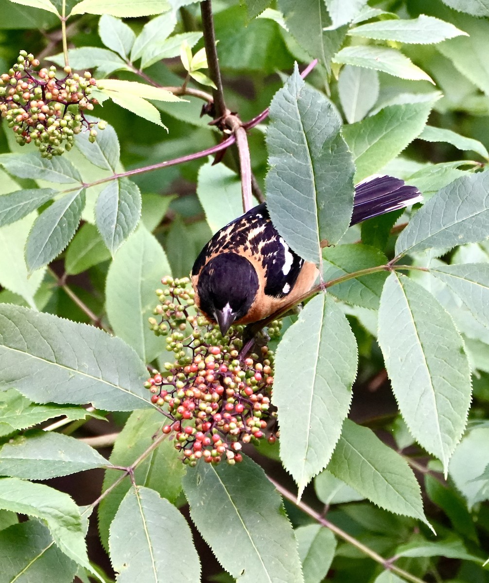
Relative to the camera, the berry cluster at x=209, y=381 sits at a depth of 19 in.
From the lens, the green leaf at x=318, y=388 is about 18 in away.
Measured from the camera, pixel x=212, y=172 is 26 in away.
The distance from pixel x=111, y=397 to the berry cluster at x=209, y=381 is 2 in.
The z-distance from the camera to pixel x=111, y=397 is 20 in.
